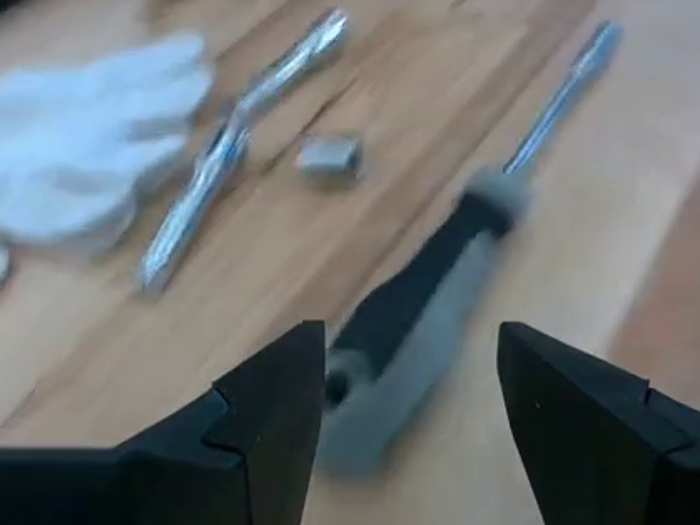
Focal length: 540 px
Q1. Someone sees this photo reflected in a mirror. Which half, left or right, should they look at to find the white glove?
1) left 2) right
A1. 2) right

Q2. A card covers exactly one half of the image, right or left. Which half must it be if the white glove is hidden?
1) left 2) right
A2. 1) left

